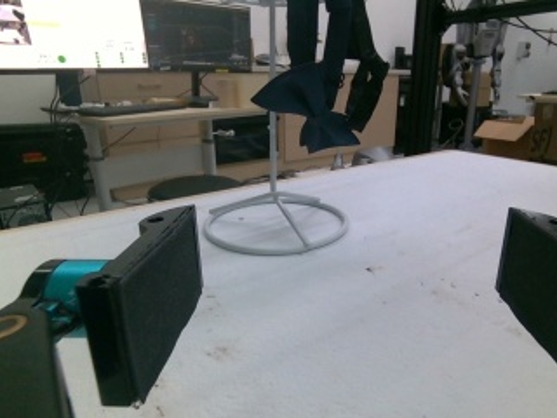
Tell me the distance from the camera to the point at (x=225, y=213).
About 402 mm
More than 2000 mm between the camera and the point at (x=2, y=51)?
No
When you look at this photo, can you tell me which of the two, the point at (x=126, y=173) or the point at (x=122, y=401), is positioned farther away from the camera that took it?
The point at (x=126, y=173)
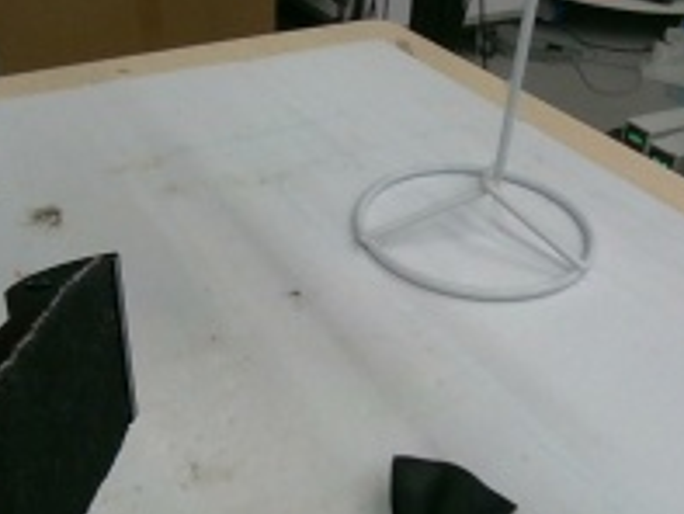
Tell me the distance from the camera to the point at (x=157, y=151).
About 499 mm
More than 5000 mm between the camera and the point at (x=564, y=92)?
No
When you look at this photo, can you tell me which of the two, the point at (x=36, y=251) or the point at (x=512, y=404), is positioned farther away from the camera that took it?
The point at (x=36, y=251)
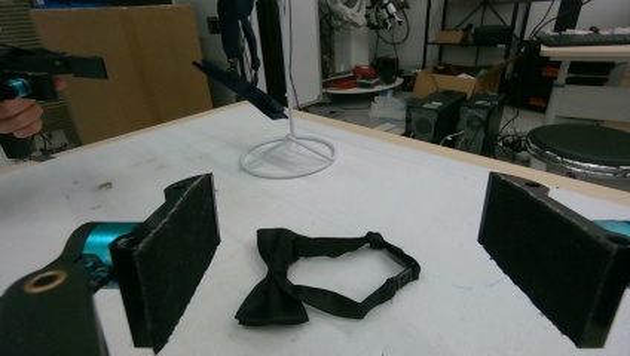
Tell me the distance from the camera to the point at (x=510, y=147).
About 1849 mm
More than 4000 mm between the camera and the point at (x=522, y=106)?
No
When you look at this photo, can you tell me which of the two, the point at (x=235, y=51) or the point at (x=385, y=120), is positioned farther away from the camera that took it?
The point at (x=385, y=120)
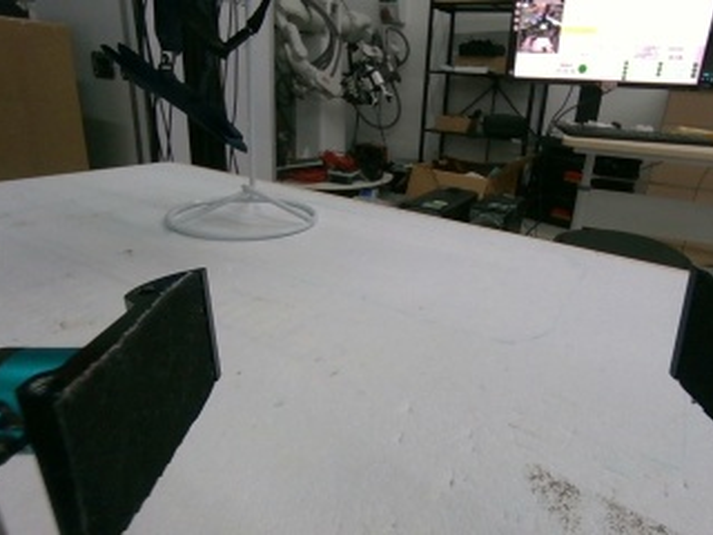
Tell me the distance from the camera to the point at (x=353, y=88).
About 2972 mm
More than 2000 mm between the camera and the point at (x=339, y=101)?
Yes
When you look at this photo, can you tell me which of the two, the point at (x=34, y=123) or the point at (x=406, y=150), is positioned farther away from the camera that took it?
The point at (x=406, y=150)
